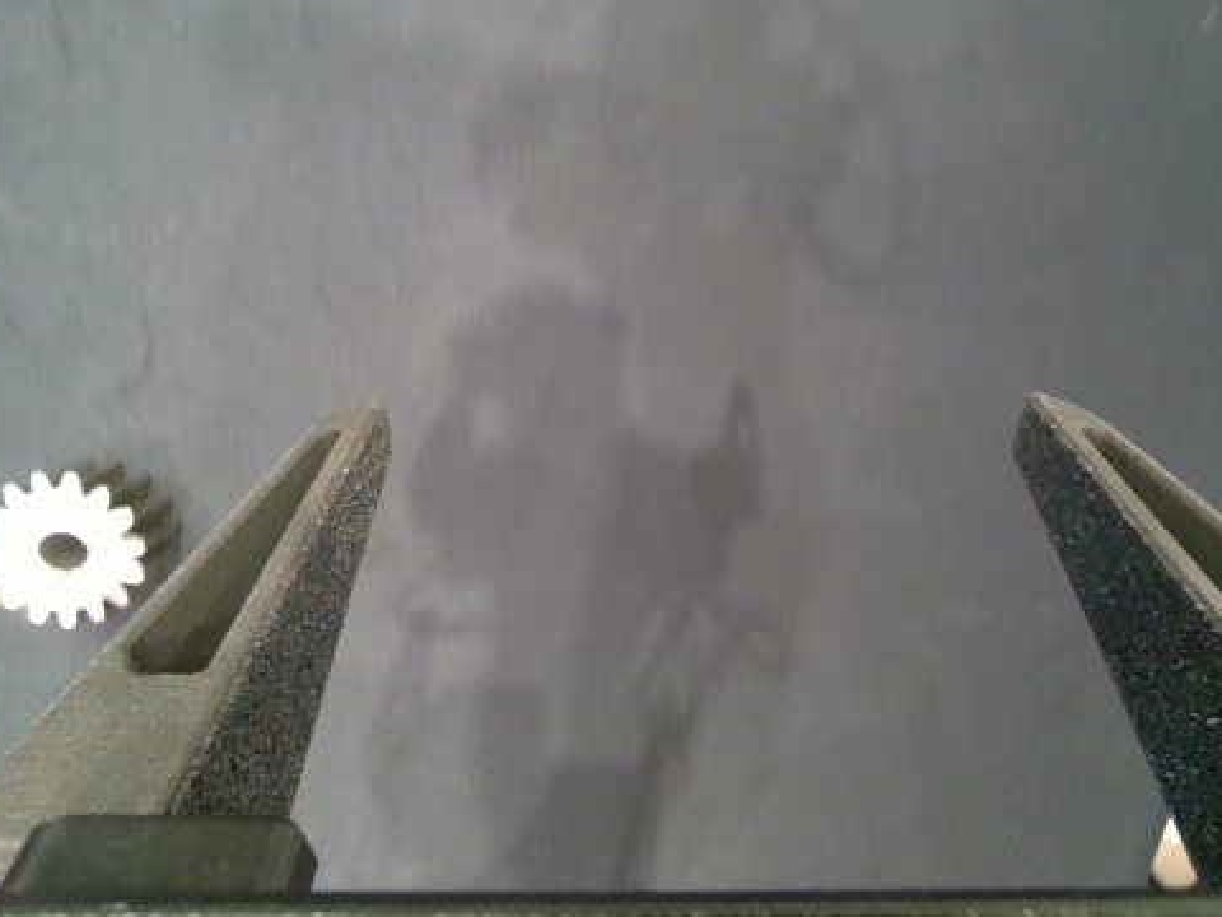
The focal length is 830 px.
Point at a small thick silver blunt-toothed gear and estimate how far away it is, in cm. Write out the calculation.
Position in the image: (75, 543)
Opposite edges: (71, 471), (85, 616)
Size in pixels = sqrt((85 - 71)^2 + (616 - 471)^2) = 146 px
Actual size: about 4.9 cm
Distance = focal length * actual size / size in pixels = 830 * 4.9 / 146 = 27.9 cm
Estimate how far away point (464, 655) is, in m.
0.322
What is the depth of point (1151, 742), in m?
0.093
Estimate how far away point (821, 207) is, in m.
0.306
